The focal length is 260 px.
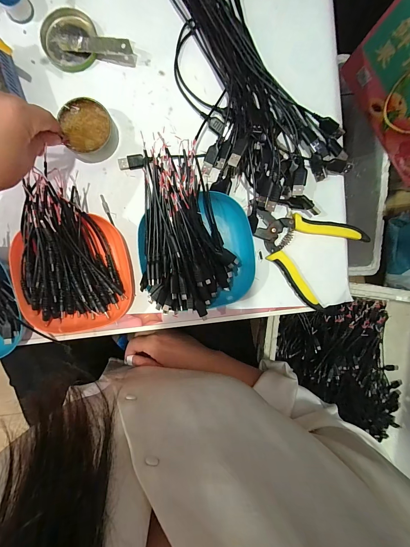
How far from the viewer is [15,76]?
0.313 meters

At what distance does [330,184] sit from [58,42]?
387mm

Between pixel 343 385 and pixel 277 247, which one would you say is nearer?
pixel 277 247

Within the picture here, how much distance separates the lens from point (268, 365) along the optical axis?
43.0cm

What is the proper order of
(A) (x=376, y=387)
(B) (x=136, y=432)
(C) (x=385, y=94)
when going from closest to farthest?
(B) (x=136, y=432) → (C) (x=385, y=94) → (A) (x=376, y=387)

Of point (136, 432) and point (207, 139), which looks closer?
point (136, 432)

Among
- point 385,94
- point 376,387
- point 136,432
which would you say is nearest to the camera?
point 136,432

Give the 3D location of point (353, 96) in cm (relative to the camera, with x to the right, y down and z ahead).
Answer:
(34.5, -41.4, 60.1)

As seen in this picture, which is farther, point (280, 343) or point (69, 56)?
point (280, 343)

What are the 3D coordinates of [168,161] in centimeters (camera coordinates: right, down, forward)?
(-4.2, -12.7, 29.3)

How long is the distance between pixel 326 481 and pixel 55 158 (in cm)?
43.9

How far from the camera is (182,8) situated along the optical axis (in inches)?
12.52

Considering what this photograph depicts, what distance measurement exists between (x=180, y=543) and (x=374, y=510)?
0.144 m

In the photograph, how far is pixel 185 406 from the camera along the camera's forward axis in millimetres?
261

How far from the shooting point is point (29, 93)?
0.322 metres

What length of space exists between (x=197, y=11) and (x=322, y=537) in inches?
20.66

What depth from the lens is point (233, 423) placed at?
0.247m

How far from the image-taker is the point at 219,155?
0.332 meters

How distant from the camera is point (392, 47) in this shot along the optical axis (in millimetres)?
477

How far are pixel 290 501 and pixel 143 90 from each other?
44.6cm

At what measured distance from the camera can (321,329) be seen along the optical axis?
547mm

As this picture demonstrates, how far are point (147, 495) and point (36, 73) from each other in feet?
1.525

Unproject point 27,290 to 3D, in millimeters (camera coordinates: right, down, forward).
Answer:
(-216, 21, 314)
